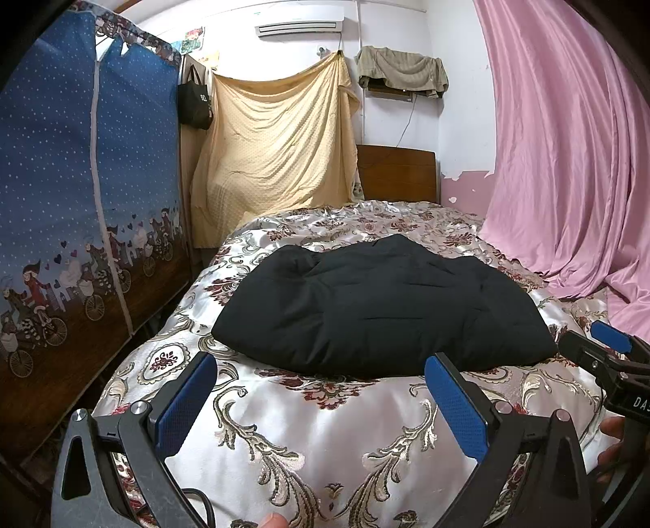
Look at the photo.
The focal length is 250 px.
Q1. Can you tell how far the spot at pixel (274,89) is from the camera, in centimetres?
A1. It's 152.2 centimetres away.

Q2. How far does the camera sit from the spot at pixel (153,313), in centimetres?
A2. About 96.1 centimetres.

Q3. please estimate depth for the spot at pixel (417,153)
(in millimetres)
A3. Close to 1830 millimetres.

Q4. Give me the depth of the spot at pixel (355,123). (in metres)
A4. Roughly 1.784 metres from the viewpoint.

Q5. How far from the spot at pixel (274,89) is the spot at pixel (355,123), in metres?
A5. 0.728 metres

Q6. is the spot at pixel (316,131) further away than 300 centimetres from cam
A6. Nope

